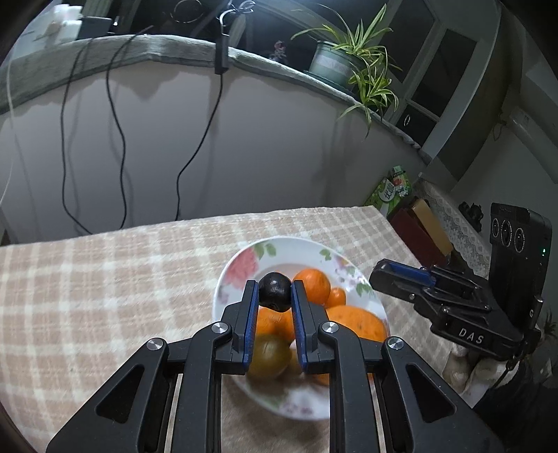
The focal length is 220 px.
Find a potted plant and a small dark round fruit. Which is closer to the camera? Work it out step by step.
Potted plant: pixel (338, 59), depth: about 37.2 cm
Small dark round fruit: pixel (274, 285), depth: about 12.3 cm
Comparison: 12.3 < 37.2
Closer: small dark round fruit
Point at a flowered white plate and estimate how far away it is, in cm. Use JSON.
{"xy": [293, 397], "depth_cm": 12.3}
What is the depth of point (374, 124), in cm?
52.0
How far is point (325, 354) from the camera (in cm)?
6.9
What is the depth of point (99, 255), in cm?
15.6
